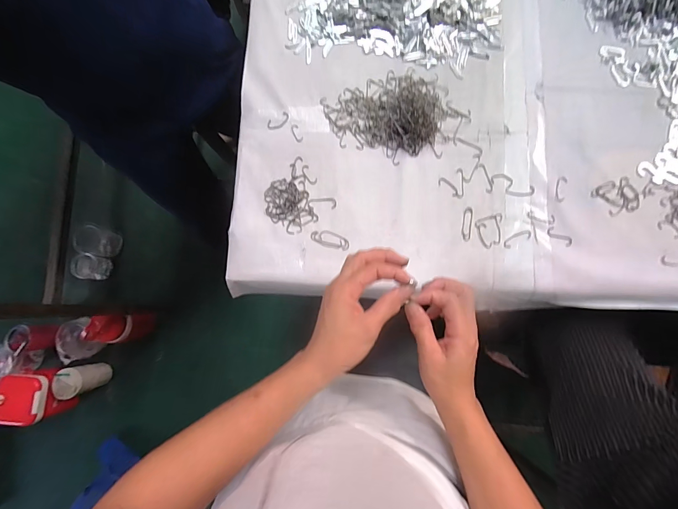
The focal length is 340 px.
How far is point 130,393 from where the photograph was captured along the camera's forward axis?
1.24m

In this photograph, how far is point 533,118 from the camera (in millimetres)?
524

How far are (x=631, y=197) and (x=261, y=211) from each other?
549 millimetres

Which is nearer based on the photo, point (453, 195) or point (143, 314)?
point (453, 195)

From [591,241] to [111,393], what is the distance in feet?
5.00

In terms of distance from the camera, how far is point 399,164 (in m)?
0.52

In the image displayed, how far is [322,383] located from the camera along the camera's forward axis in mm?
299

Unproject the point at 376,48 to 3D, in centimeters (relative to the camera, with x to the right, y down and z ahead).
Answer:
(6.1, -33.8, 55.7)

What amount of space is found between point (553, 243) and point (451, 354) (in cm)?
29.2

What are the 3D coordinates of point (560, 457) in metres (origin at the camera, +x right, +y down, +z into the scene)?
(0.340, 0.312, 0.519)

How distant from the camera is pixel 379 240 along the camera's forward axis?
1.644 feet

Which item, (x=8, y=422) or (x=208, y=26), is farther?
(x=8, y=422)

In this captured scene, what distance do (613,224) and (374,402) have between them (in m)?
0.43

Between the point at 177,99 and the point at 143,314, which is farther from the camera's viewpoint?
the point at 143,314

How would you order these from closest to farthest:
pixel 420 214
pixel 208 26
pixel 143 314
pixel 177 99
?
pixel 420 214 → pixel 208 26 → pixel 177 99 → pixel 143 314

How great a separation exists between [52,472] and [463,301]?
5.412ft

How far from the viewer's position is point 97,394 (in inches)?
49.18

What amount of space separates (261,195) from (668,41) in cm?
67.8

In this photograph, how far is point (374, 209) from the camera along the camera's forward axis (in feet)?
1.68

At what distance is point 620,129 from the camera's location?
51.6cm

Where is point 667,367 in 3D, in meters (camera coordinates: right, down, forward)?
(0.590, 0.203, 0.607)

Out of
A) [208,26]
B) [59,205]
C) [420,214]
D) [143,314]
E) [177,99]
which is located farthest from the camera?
[143,314]

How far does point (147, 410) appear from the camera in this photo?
48.81 inches
